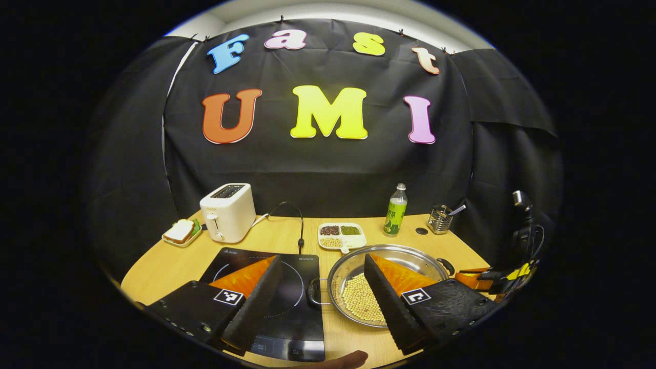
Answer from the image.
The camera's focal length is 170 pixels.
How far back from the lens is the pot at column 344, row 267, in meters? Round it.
Looks like 0.31 meters.
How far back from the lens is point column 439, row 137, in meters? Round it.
Looks like 0.66 meters.
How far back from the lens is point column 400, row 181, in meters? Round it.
Looks like 0.73 meters.
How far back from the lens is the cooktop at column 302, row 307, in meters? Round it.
Looks like 0.21 meters.
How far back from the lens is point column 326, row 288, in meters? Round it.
Looks like 0.29 meters.
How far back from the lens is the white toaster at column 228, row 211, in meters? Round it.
Looks like 0.40 meters.
